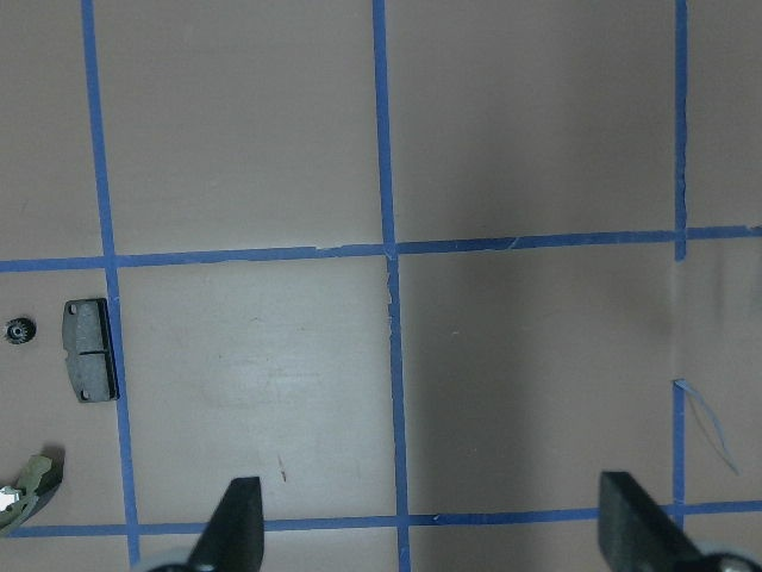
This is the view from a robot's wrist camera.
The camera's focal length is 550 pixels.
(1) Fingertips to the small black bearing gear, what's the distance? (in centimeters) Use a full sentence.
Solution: The straight-line distance between the gripper tips and the small black bearing gear is 44.9 centimetres.
